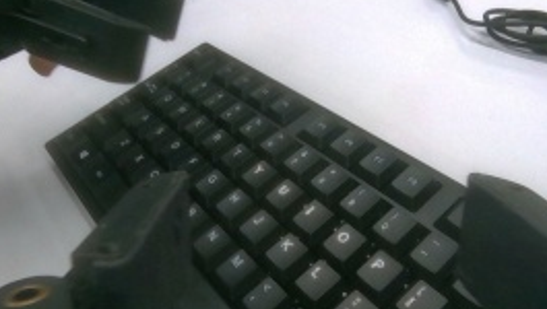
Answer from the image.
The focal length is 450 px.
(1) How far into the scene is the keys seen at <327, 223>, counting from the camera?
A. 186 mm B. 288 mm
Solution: A
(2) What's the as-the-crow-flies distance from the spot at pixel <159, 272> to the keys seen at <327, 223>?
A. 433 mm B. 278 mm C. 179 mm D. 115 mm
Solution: D
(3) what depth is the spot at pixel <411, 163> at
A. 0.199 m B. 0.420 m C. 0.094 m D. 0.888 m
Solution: A
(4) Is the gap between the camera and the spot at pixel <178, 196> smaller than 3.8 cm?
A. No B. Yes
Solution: A
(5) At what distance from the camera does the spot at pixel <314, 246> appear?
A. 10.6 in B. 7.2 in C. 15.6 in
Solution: B
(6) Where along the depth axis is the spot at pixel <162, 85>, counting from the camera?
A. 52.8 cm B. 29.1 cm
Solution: B
